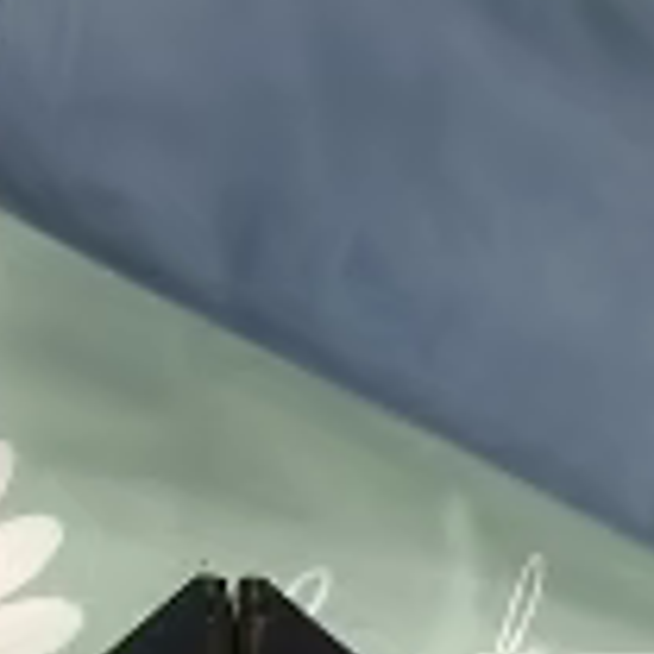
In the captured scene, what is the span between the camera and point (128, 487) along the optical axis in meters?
0.327

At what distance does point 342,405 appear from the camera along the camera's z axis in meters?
0.357

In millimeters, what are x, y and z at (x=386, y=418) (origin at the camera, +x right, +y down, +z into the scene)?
(14, 22, 364)

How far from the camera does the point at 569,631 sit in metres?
0.388

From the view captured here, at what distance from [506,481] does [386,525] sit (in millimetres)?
37

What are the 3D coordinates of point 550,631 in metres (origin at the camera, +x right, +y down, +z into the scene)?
(0.057, 0.078, 0.385)

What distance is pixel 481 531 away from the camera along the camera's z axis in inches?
14.78

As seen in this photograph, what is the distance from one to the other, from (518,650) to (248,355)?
0.347 feet

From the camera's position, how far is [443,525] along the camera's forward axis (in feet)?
1.213

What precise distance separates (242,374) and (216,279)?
0.022 meters

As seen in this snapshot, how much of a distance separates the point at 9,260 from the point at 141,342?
0.035m

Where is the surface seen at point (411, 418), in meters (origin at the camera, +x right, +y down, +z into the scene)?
(0.021, 0.022, 0.367)

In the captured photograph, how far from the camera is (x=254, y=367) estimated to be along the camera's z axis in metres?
0.345

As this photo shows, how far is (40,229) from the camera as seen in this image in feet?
1.052

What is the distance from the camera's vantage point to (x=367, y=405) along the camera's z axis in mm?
361

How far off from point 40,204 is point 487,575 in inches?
5.69

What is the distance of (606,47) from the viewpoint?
402mm
